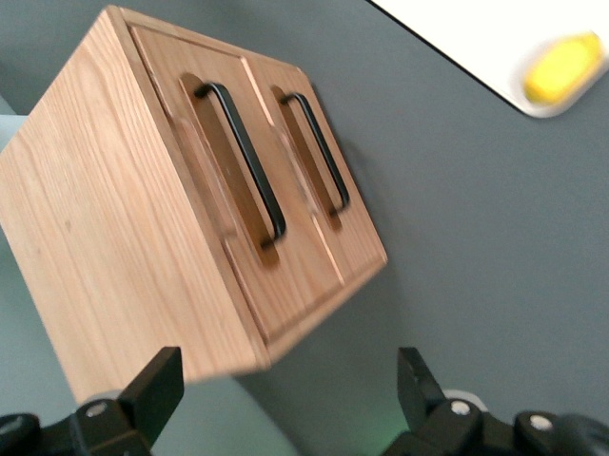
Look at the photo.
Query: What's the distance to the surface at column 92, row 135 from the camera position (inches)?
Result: 13.0 inches.
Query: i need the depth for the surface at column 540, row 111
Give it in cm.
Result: 43.9 centimetres.
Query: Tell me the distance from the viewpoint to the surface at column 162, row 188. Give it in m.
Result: 0.300 metres.
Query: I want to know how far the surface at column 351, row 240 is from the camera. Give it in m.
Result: 0.493 metres.
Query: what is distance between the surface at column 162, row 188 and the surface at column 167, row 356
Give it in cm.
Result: 19.8 centimetres.
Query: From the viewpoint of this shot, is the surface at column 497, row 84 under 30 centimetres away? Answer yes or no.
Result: No.
